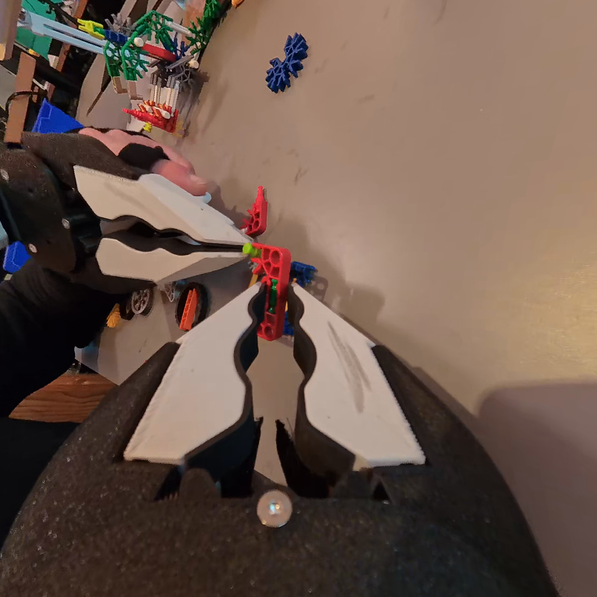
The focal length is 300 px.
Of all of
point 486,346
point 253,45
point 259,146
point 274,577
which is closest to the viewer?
point 274,577

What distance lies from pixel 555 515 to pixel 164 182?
0.684 feet

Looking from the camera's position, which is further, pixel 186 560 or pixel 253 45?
pixel 253 45

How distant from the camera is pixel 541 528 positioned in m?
0.100

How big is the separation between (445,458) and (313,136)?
20.2 centimetres

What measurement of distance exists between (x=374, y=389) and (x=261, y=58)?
29.8cm

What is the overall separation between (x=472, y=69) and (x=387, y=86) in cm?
4.3

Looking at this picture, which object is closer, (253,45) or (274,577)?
(274,577)

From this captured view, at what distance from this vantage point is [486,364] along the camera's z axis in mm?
120

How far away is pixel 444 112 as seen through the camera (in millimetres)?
152

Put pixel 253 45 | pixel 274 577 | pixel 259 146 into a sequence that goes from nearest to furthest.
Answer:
1. pixel 274 577
2. pixel 259 146
3. pixel 253 45

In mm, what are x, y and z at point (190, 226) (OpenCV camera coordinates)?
(-55, -36, 150)

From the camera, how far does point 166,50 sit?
12.58 inches

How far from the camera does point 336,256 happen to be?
17.6 centimetres

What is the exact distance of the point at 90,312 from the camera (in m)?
0.382

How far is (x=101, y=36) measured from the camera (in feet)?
0.922

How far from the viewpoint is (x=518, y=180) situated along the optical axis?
12.7 centimetres

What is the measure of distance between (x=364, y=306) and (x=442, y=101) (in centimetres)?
10.3

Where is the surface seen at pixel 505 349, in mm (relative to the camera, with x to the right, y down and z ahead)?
(77, 20, 117)

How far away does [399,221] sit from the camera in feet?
0.510

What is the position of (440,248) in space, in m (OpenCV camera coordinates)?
(0.062, -0.022, 0.140)

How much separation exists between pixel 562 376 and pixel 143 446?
0.428ft
